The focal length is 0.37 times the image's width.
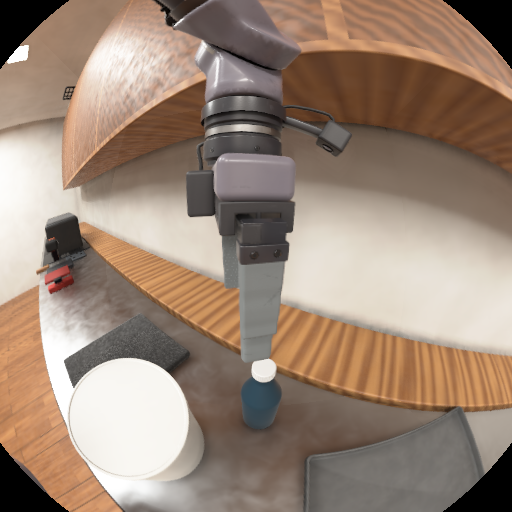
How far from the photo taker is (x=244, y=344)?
0.441ft

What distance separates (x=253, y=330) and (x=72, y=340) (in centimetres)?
75.0

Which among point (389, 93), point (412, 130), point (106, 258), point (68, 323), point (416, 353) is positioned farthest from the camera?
point (106, 258)

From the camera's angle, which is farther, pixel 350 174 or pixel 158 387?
pixel 350 174

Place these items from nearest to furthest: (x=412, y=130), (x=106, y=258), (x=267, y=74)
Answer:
(x=267, y=74), (x=412, y=130), (x=106, y=258)

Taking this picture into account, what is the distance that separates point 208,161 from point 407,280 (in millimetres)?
603

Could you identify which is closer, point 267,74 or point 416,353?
point 267,74

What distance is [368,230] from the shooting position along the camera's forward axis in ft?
1.553

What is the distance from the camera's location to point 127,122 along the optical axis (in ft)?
1.150

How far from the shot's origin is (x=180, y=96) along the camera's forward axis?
260 millimetres

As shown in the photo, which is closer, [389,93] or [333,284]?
[389,93]

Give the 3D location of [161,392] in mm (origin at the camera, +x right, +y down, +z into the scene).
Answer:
(-146, 210, 216)

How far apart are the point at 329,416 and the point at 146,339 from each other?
0.540m

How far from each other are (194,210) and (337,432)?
1.604ft

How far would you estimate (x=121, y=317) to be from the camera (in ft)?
1.870

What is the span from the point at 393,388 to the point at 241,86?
0.625 m

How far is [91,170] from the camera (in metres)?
0.928

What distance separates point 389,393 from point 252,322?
489 mm

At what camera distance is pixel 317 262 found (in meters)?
0.589

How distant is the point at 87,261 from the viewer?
0.978 meters

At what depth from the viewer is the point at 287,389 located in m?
0.384

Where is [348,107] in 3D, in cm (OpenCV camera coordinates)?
(19.4, -31.2, 28.2)

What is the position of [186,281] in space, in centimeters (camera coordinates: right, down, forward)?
(-30.9, 11.3, 80.7)
